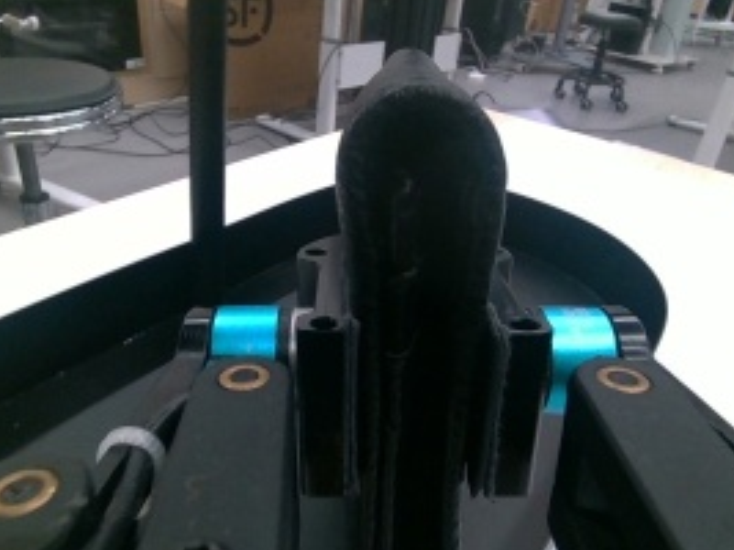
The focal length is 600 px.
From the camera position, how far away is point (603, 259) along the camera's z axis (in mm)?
264

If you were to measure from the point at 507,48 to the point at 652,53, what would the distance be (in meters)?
0.999

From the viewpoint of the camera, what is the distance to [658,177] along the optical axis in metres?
0.432

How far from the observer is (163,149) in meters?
2.032

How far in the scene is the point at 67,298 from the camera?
183 mm

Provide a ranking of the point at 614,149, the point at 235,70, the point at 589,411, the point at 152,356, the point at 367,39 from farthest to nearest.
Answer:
1. the point at 235,70
2. the point at 367,39
3. the point at 614,149
4. the point at 152,356
5. the point at 589,411

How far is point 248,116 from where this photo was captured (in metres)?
2.434

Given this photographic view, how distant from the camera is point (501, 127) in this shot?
1.664ft

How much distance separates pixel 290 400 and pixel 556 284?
22.3 cm

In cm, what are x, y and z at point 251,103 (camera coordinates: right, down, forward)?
(-47.3, -70.0, 242.4)

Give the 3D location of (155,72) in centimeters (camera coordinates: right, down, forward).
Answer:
(-86.1, -82.0, 239.7)

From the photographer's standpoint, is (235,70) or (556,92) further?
(556,92)

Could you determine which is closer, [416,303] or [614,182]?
[416,303]

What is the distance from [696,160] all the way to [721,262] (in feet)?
7.825

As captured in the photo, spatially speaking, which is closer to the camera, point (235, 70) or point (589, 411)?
point (589, 411)

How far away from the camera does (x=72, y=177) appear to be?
1.778 meters

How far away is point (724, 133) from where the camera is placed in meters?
2.318

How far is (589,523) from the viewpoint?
0.072m

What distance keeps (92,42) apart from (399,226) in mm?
2535

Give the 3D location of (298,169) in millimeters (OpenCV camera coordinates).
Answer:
(-46, -69, 392)

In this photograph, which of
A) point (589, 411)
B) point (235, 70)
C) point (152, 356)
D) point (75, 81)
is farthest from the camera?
point (235, 70)

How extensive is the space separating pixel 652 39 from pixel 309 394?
14.853 feet

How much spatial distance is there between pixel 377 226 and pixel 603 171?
39.7 centimetres
